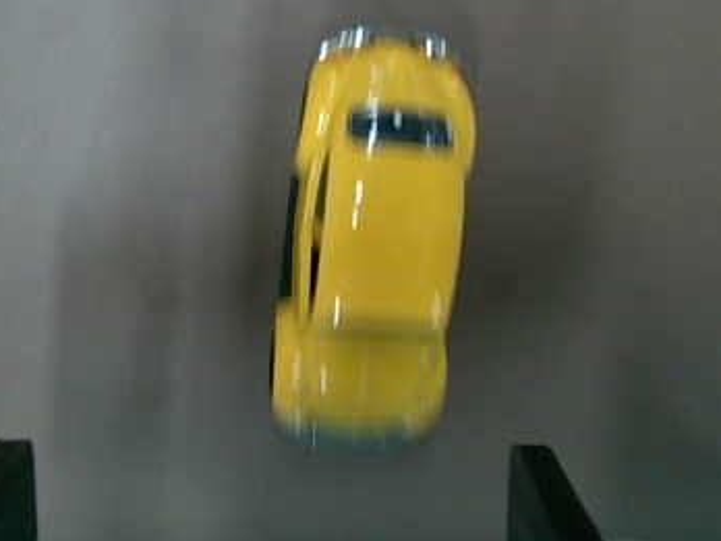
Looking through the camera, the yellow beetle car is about 175 mm away.
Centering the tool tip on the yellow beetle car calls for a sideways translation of 24 mm to the right.
